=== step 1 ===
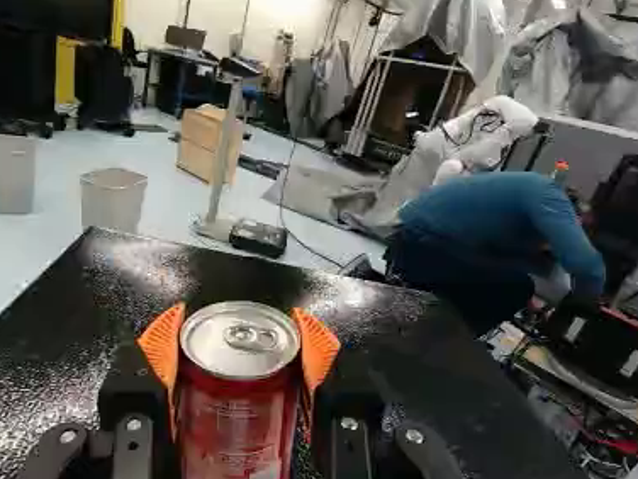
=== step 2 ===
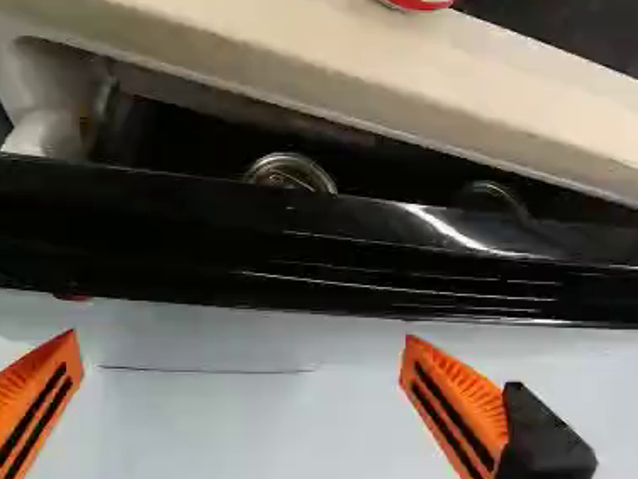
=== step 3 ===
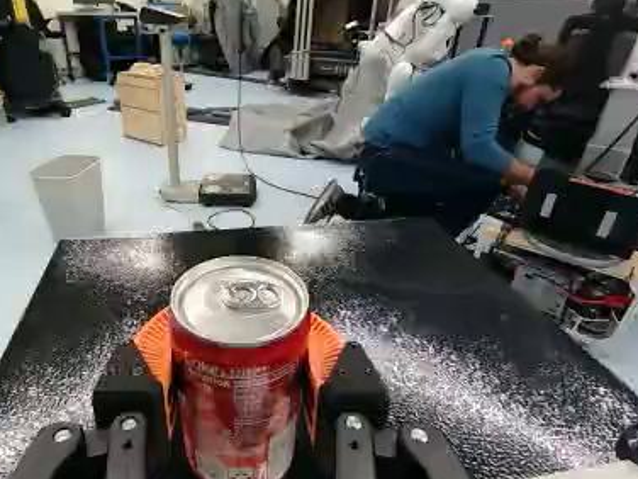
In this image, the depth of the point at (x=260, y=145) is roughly 11 ft.
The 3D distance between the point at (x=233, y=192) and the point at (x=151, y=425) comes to 8 ft.
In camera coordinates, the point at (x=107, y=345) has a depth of 1 ft.
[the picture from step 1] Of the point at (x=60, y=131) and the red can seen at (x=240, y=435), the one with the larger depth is the point at (x=60, y=131).
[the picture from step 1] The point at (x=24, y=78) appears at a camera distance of 11 ft.
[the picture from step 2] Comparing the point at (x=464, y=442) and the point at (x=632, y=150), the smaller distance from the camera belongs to the point at (x=464, y=442).
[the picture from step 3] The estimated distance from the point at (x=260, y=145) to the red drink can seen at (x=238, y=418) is 11 ft.
